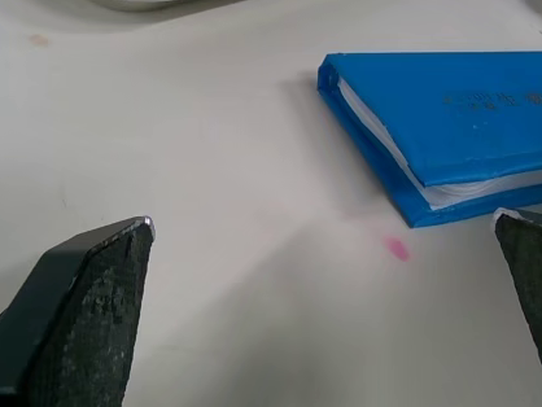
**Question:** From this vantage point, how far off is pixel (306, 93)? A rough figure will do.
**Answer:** around 23 cm

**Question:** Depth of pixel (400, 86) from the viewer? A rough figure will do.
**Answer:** around 21 cm

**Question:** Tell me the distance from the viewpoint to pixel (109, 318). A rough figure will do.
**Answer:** around 8 cm

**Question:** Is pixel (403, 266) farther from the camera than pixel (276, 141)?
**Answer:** no

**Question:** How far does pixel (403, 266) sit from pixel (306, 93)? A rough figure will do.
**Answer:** around 9 cm

